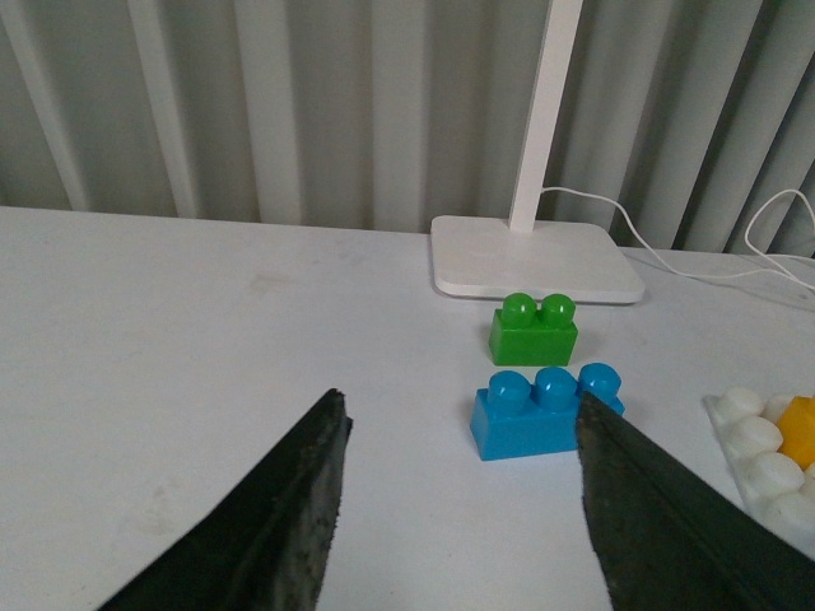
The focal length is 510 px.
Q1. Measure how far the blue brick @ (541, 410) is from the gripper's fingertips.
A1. 245mm

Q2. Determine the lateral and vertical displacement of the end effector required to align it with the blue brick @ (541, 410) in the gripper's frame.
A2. 78mm to the right, then 153mm down

